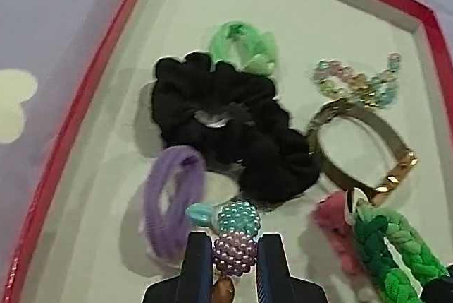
In this photo, the way the red-rimmed white tray at [82, 270] must go, left or right, to reach the black scrunchie at [258, 135] is right.
In image terms, the vertical direction the red-rimmed white tray at [82, 270] must move to reach the black scrunchie at [258, 135] is up.
